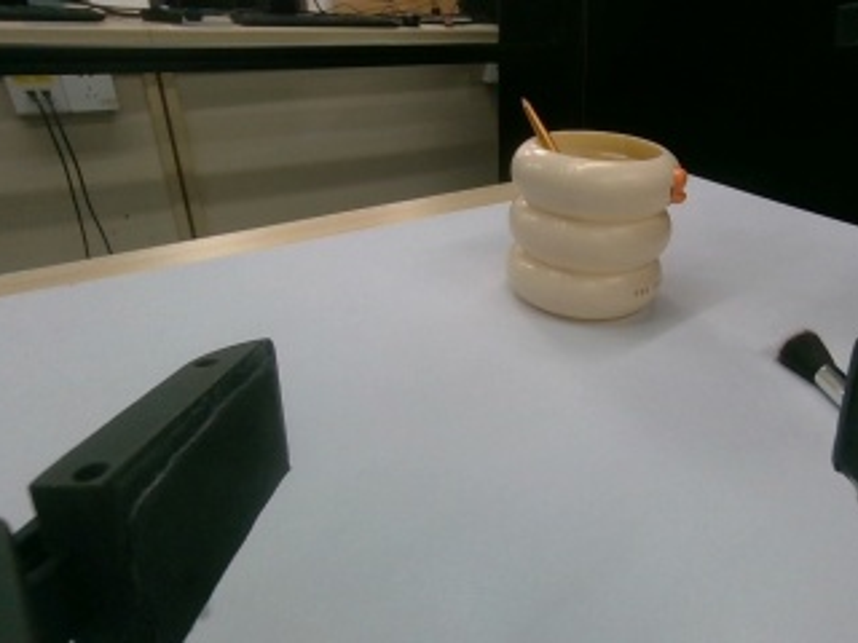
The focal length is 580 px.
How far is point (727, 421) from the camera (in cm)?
28.4
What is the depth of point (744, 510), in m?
0.235
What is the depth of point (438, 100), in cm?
178.6
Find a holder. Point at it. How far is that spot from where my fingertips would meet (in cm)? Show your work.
Where the fingertips would meet: at (548, 361), depth: about 11.4 cm
Holder: at (591, 223), depth: about 33.2 cm
Ahead = object depth - fingertip depth = 33.2 - 11.4 = 21.8 cm
Right of the fingertips: about 4.3 cm
Down from the fingertips: about -6.4 cm
Straight-line distance = sqrt(ahead^2 + right^2 + down^2) = sqrt(21.8^2 + 4.3^2 + (-6.4)^2) = 23.1 cm
